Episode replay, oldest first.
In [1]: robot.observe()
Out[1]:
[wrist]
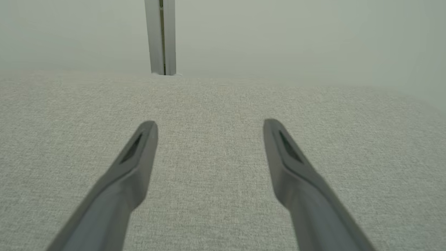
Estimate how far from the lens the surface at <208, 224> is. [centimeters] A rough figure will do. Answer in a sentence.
The image puts the surface at <208, 224> at a depth of 22 cm.

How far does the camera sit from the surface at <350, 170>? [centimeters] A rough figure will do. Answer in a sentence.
The surface at <350, 170> sits 29 cm from the camera.

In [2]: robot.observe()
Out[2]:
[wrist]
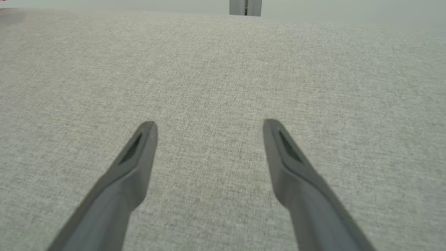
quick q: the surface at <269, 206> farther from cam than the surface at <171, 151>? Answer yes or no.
No

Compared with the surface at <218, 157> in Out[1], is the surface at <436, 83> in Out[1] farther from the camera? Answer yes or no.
Yes

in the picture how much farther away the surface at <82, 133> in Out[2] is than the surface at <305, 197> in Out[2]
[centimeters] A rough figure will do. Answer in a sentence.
The offset in depth of the surface at <82, 133> in Out[2] relative to the surface at <305, 197> in Out[2] is 9 cm.

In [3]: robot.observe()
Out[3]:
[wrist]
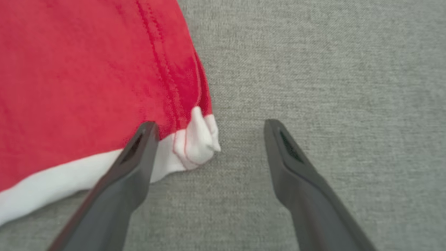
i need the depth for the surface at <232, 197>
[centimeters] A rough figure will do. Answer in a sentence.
The camera sees the surface at <232, 197> at a depth of 10 cm.

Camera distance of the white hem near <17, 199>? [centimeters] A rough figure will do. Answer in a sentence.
The distance from the camera to the white hem near <17, 199> is 9 cm.

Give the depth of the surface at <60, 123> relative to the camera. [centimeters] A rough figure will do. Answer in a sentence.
The camera is separated from the surface at <60, 123> by 10 cm.

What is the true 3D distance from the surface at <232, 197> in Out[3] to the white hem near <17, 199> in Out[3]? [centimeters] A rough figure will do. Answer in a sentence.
The segment joining the surface at <232, 197> in Out[3] and the white hem near <17, 199> in Out[3] has a length of 8 cm.

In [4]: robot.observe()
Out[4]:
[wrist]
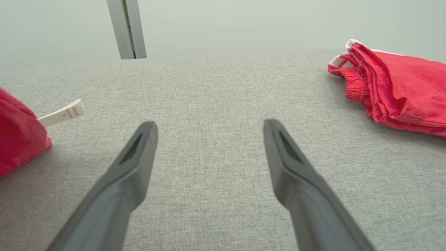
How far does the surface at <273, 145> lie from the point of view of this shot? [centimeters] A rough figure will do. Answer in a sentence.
The camera sees the surface at <273, 145> at a depth of 10 cm.

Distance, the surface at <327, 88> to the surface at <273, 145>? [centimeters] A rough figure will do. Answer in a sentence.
As the crow flies, the surface at <327, 88> to the surface at <273, 145> is 29 cm.

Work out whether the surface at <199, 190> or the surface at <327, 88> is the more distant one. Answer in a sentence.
In this photo, of the surface at <199, 190> and the surface at <327, 88>, the more distant one is the surface at <327, 88>.

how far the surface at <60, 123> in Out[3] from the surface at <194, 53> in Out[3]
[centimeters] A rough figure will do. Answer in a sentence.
The Euclidean distance from the surface at <60, 123> in Out[3] to the surface at <194, 53> in Out[3] measures 6 cm.

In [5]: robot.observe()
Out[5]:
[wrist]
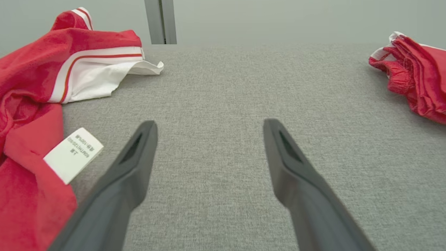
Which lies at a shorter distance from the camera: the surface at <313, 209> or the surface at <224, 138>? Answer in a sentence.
Depth-wise, of the surface at <313, 209> and the surface at <224, 138>, the nearer is the surface at <313, 209>.

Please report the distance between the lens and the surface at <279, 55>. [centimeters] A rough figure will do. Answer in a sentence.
The depth of the surface at <279, 55> is 40 cm.

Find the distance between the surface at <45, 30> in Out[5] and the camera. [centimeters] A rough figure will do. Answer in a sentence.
The surface at <45, 30> in Out[5] appears at a camera distance of 71 cm.

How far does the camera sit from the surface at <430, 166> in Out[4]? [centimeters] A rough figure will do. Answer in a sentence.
The camera sees the surface at <430, 166> in Out[4] at a depth of 25 cm.

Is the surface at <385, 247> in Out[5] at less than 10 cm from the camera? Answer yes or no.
No

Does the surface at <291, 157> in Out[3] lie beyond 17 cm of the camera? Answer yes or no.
No

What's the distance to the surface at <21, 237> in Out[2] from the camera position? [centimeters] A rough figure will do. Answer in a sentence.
As far as I can tell, the surface at <21, 237> in Out[2] is 12 cm from the camera.

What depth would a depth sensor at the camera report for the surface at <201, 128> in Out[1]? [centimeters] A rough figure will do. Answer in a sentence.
The distance from the camera to the surface at <201, 128> in Out[1] is 32 cm.

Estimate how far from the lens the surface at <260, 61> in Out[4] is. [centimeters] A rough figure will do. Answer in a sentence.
The distance between the lens and the surface at <260, 61> in Out[4] is 42 cm.

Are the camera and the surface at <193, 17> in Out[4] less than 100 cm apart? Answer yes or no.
Yes

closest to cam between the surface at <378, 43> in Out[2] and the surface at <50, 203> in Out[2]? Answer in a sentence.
Between the surface at <378, 43> in Out[2] and the surface at <50, 203> in Out[2], the one more in the foreground is the surface at <50, 203> in Out[2].

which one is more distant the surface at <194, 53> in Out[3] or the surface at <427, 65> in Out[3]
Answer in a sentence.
Seen from the camera, of the surface at <194, 53> in Out[3] and the surface at <427, 65> in Out[3] the further one is the surface at <427, 65> in Out[3].

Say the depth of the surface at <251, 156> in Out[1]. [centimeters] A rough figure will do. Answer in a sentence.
Measured from the camera, the surface at <251, 156> in Out[1] is 29 cm away.

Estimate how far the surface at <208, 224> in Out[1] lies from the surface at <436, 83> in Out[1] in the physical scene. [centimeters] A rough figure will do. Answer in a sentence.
The distance of the surface at <436, 83> in Out[1] from the surface at <208, 224> in Out[1] is about 84 cm.

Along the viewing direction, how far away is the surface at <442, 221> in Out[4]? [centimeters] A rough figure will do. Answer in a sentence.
Seen from the camera, the surface at <442, 221> in Out[4] lies at a depth of 21 cm.

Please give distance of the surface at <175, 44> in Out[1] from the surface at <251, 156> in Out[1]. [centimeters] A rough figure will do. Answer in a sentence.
A straight line from the surface at <175, 44> in Out[1] to the surface at <251, 156> in Out[1] would be 53 cm long.

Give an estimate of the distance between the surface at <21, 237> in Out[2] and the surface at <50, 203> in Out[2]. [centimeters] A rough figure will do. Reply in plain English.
Straight-line distance, the surface at <21, 237> in Out[2] to the surface at <50, 203> in Out[2]: 2 cm.

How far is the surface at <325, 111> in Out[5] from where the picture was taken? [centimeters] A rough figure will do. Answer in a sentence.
Looking through the camera, the surface at <325, 111> in Out[5] is about 29 cm away.

